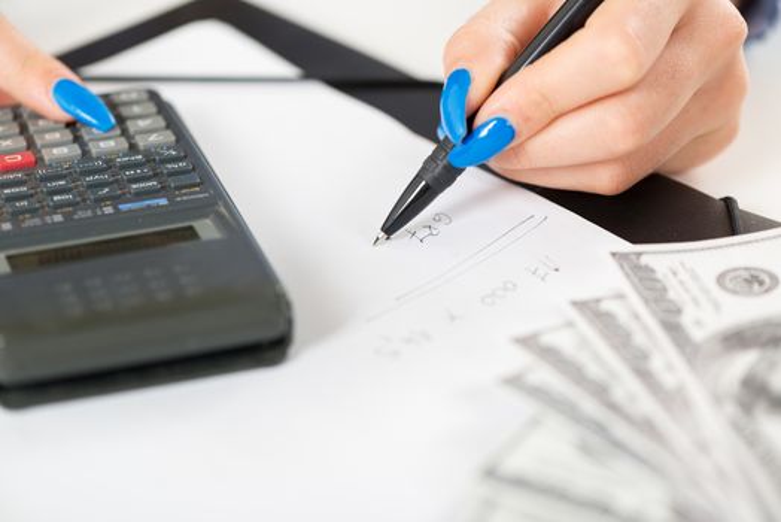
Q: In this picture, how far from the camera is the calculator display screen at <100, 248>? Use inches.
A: 16.0 in.
